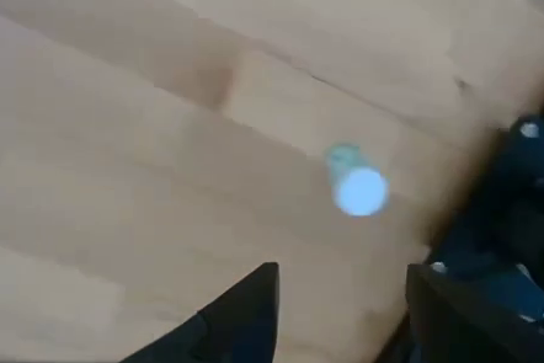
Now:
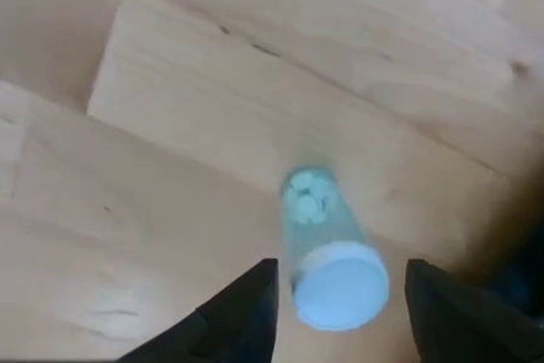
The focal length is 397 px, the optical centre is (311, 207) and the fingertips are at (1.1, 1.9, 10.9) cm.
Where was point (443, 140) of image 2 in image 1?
[421, 128]
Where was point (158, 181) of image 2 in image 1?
[256, 154]
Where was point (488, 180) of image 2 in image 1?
[449, 152]
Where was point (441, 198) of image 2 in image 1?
[421, 164]
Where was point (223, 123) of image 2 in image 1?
[295, 119]
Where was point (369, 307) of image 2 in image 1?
[378, 197]
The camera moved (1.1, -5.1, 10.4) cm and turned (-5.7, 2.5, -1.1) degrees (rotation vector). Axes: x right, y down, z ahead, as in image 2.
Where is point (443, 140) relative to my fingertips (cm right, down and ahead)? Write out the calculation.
Match in image 1: (421, 128)
Lens distortion: small
Corrected for the turn = (421, 128) rotated by (5.7, -2.5, 1.1) degrees = (407, 89)
Shift in y = 89 - 140 = -51 px
Pixels from centre = 89 - 207 = -118 px
Depth = (focal length × move down - pixels from centre × move ahead) / shift = (397 × (-5.1) - (-118) × 10.4) / (-51) = (-2024.7 - (-1227.2)) / (-51) = -797.5 / (-51) = 15.6 cm
Right of the camera = (x - centre x) × depth / focal length = (443 - 311) × 15.6 / 397 = 5.2 cm
Down from the camera = (y - centre y) × depth / focal length = (140 - 207) × 15.6 / 397 = -2.6 cm
Offset = (right, down, depth) - fingertips = (5.2, -2.6, 15.6) - (1.1, 1.9, 10.9) = (4.1, -4.5, 4.7) cm
Would closing now pinch that exact spot? no
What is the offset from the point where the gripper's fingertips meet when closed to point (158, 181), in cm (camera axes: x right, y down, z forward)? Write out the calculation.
Match in image 1: (256, 154)
Lens distortion: small
Corrected for the turn = (256, 154) rotated by (5.7, -2.5, 1.1) degrees = (238, 111)
Shift in x = 238 - 158 = 80 px
Pixels from centre = 238 - 311 = -73 px
Depth = (focal length × move right - pixels from centre × move ahead) / shift = (397 × 1.1 - (-73) × 10.4) / 80 = (436.7 - (-759.2)) / 80 = 1195.9 / 80 = 14.9 cm
Right of the camera = (x - centre x) × depth / focal length = (158 - 311) × 14.9 / 397 = -5.7 cm
Down from the camera = (y - centre y) × depth / focal length = (181 - 207) × 14.9 / 397 = -1.0 cm
Offset = (right, down, depth) - fingertips = (-5.7, -1.0, 14.9) - (1.1, 1.9, 10.9) = (-6.8, -2.9, 4.0) cm
Would closing now pinch that exact spot? no
